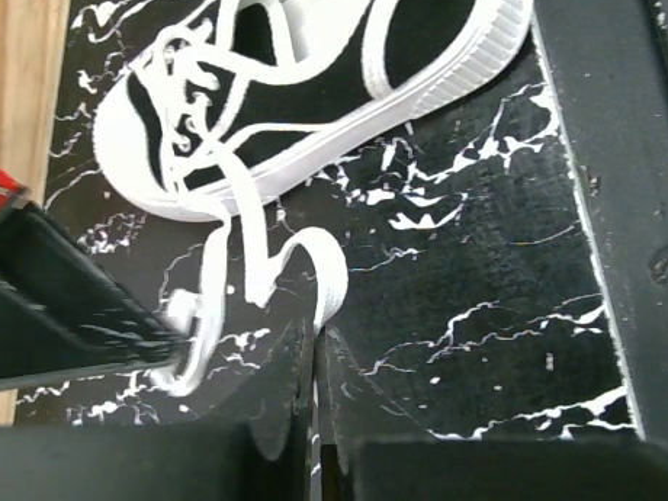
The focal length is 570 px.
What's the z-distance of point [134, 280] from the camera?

Point [134, 280] sits about 37.8 cm away.

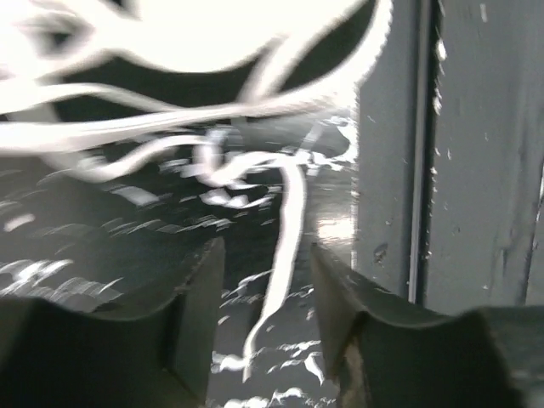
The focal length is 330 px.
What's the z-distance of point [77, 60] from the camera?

Point [77, 60] sits about 11.2 cm away.

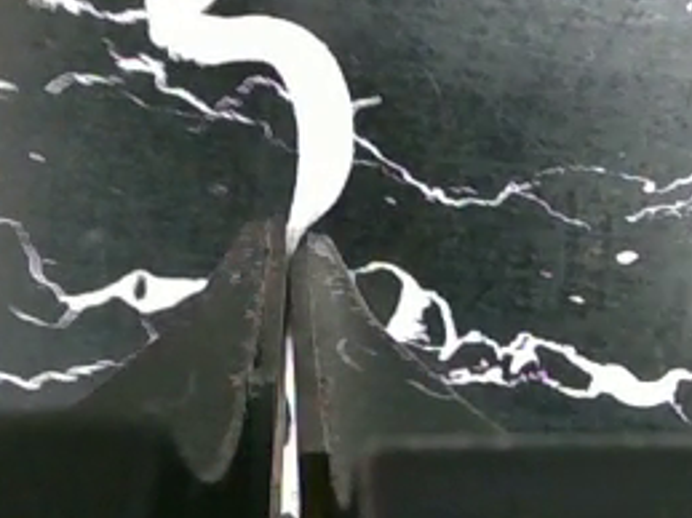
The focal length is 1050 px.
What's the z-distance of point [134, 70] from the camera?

Point [134, 70] sits about 25.8 cm away.

